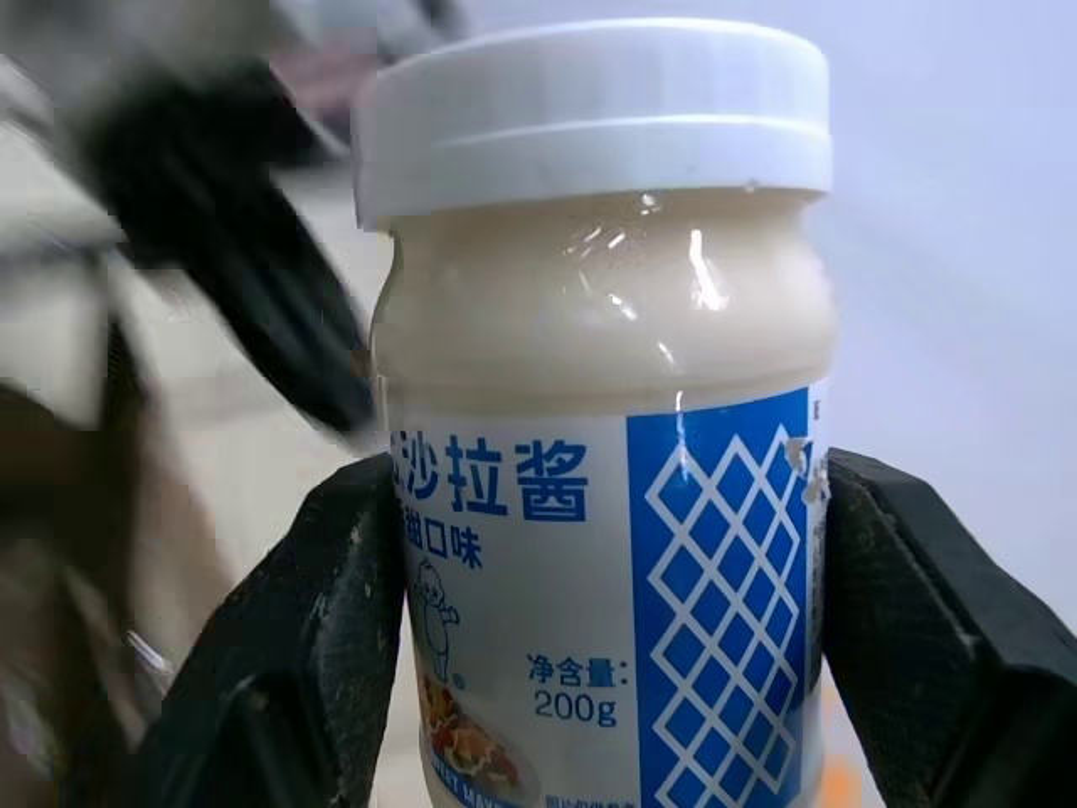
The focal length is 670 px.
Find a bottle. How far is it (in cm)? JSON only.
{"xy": [608, 324], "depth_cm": 6.0}
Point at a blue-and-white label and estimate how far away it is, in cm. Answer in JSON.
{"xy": [611, 571], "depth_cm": 6.4}
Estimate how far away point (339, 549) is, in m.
0.071
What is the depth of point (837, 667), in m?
0.081
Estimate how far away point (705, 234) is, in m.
0.063
